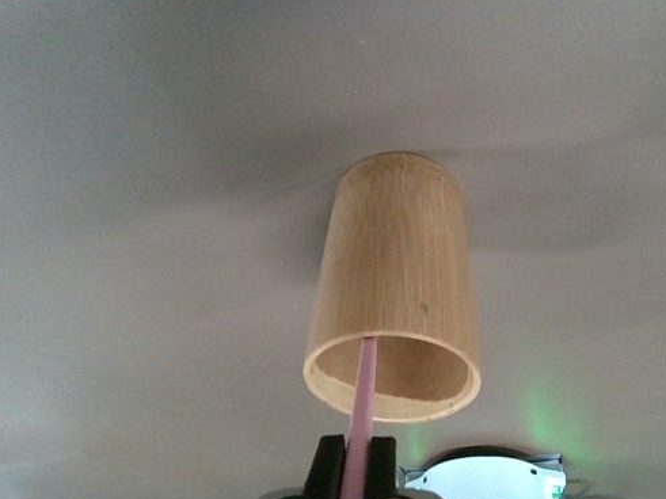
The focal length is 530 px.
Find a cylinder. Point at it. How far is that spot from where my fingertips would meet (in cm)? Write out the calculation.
Where the fingertips would meet: at (357, 461), depth ≈ 16.4 cm
Cylinder: at (396, 265), depth ≈ 24.4 cm
Ahead = object depth - fingertip depth = 24.4 - 16.4 = 8.0 cm
Right of the fingertips ≈ 1.3 cm
Down from the fingertips ≈ -6.2 cm
Total distance = sqrt(ahead^2 + right^2 + down^2) = sqrt(8.0^2 + 1.3^2 + (-6.2)^2) = 10.2 cm
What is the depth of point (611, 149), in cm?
29.7
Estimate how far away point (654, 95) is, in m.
0.27
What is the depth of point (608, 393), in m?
0.49
